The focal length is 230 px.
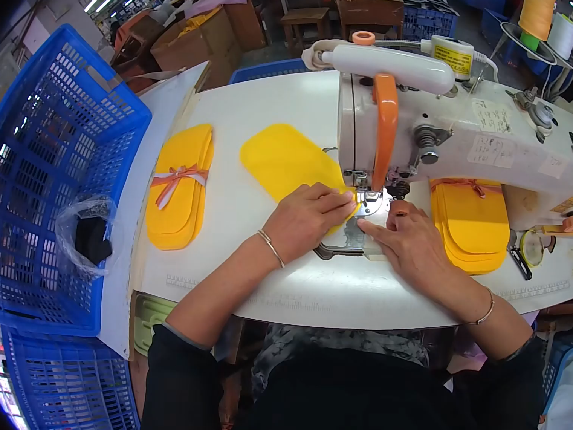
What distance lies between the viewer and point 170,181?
411 mm

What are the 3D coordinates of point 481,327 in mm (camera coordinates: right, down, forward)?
(249, 146, 192)

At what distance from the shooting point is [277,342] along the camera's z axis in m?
0.477

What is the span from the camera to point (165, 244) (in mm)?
396

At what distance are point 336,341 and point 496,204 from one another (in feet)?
1.363

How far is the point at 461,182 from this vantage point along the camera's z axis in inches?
10.51

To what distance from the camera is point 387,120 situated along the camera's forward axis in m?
0.112

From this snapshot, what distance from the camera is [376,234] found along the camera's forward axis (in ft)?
0.955

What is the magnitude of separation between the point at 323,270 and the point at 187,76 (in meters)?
0.725

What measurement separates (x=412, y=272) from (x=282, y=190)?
230 millimetres

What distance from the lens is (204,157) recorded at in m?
0.430

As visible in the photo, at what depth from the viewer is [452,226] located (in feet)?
0.852

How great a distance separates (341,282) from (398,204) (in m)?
0.153

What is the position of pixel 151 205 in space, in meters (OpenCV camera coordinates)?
(-0.271, -0.021, 0.406)

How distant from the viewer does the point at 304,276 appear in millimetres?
325

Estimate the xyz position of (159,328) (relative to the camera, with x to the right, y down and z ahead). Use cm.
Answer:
(-19.5, 16.7, 28.2)

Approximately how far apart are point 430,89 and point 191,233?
39.3 centimetres
